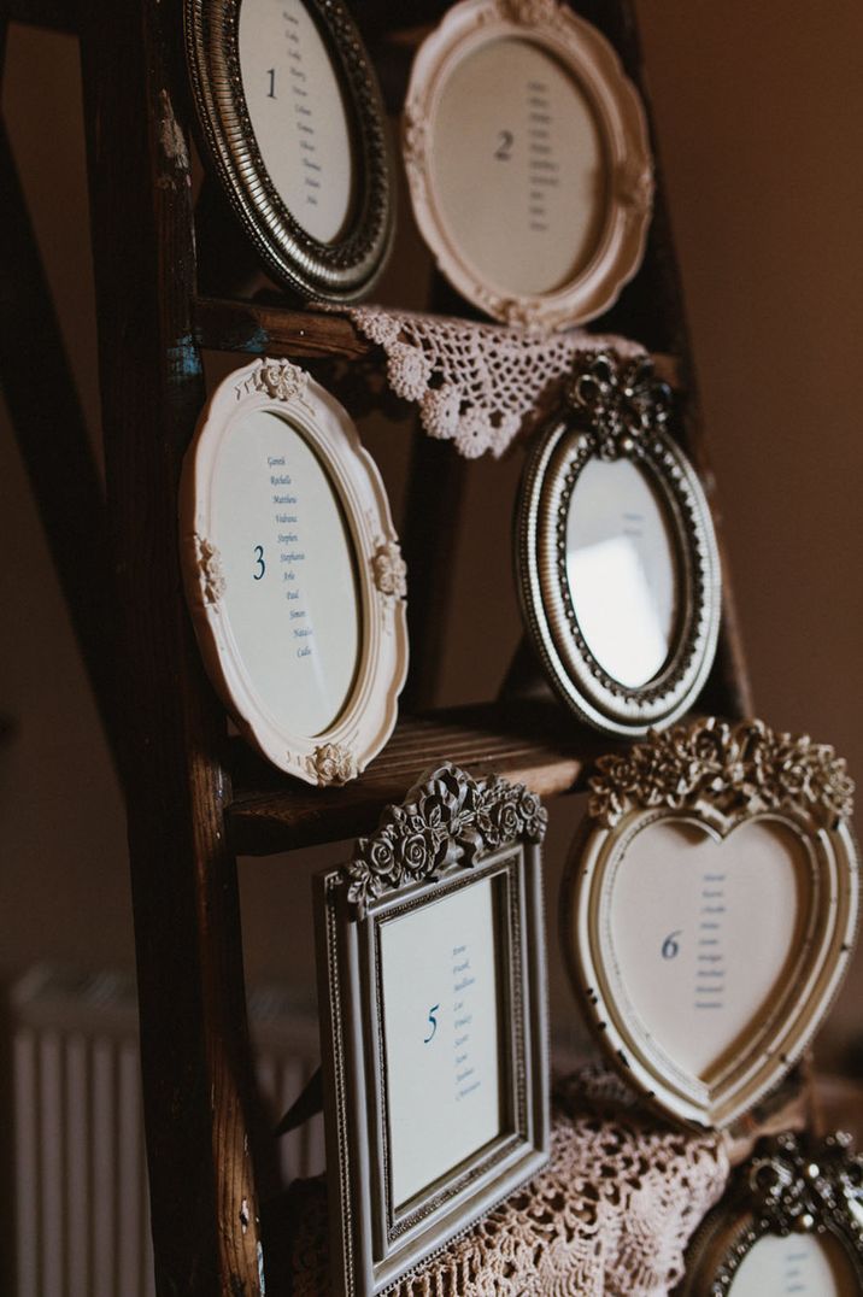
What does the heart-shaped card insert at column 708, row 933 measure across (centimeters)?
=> 9.4
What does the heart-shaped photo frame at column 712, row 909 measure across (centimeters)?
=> 13.8
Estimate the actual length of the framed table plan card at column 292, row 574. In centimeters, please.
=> 17.6
